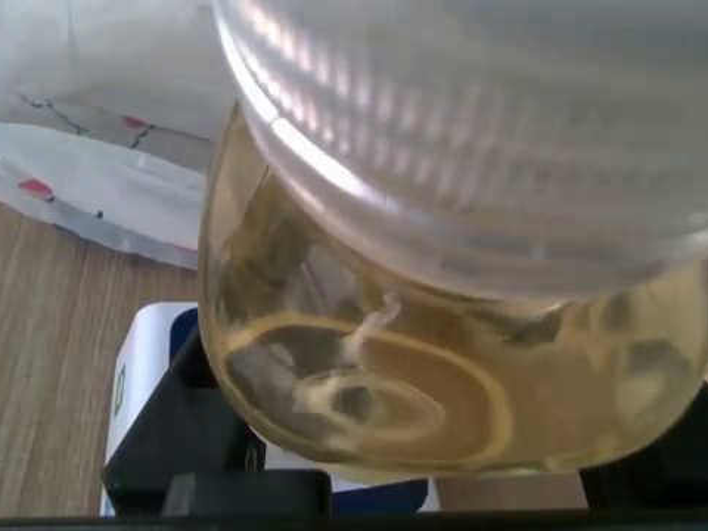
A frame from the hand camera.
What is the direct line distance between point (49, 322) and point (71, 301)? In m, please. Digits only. 0.013
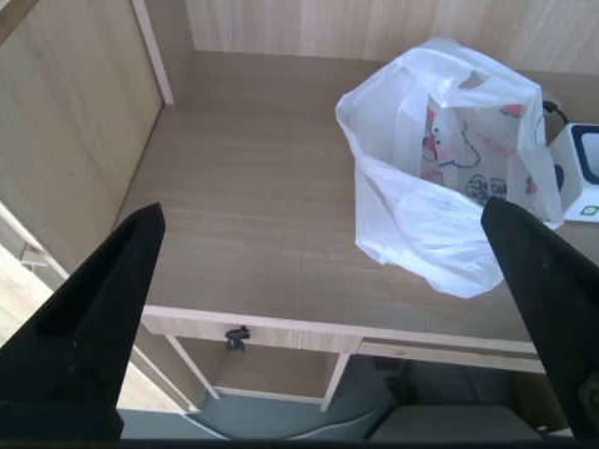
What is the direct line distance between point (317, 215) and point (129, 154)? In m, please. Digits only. 0.251
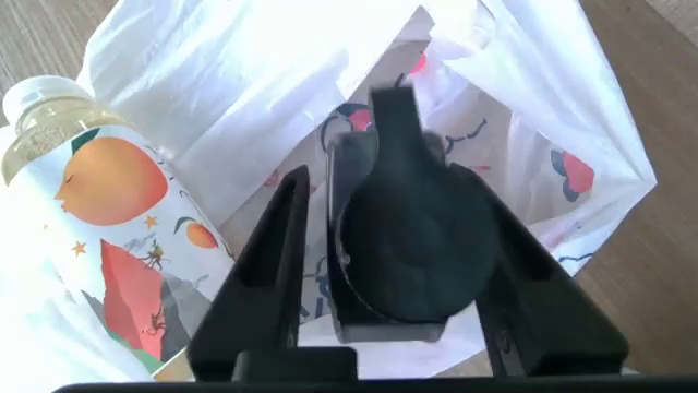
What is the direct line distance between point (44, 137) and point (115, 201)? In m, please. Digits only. 0.043
